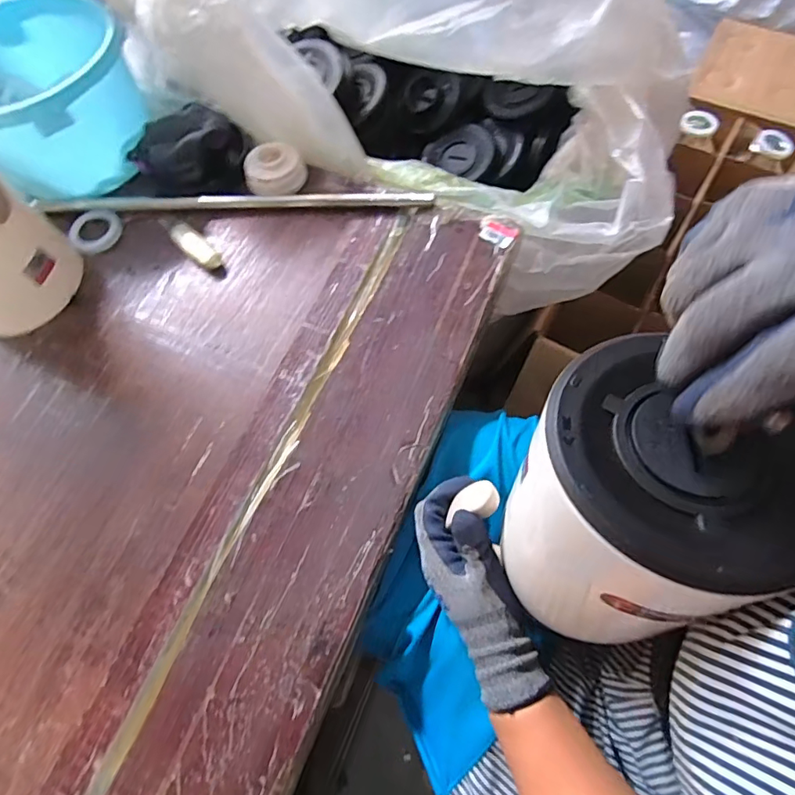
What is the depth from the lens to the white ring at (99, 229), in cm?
59.1
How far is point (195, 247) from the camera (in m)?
0.55
